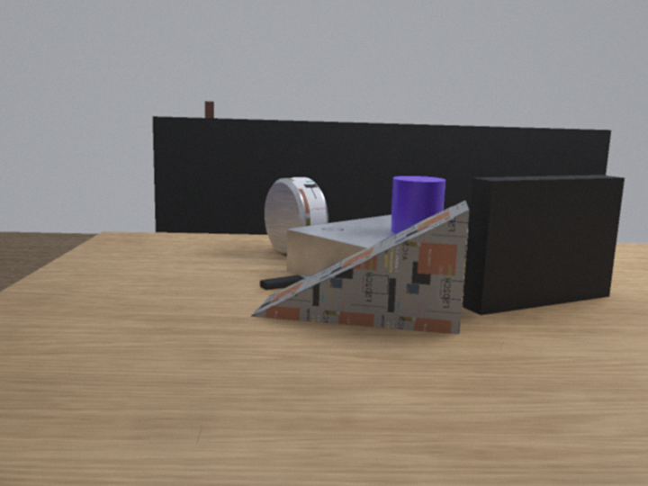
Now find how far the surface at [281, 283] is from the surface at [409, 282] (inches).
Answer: 5.6 inches
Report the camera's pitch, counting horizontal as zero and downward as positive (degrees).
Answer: 12 deg
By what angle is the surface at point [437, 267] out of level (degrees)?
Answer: 90 deg
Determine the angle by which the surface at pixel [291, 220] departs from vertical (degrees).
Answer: 0 deg
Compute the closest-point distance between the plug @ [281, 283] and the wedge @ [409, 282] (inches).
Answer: 0.6 inches
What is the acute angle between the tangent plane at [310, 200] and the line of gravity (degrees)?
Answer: 33 deg
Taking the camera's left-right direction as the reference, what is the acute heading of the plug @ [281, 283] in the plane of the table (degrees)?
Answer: 33 deg
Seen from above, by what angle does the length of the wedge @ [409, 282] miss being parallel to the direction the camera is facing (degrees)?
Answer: 80 deg
